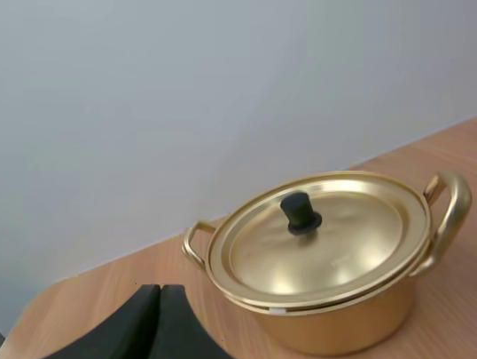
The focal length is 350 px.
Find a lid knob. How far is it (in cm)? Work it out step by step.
Position in the image: (296, 208)
Edges: (290, 195), (309, 231)
Apparent size = sqrt((309 - 290)^2 + (231 - 195)^2) = 41 px
True size ≈ 3.1 cm
Depth = focal length * true size / apparent size = 350 * 3.1 / 41 = 26.5 cm
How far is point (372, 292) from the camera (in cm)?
20.1
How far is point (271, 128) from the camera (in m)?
0.455
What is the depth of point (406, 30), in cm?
40.7
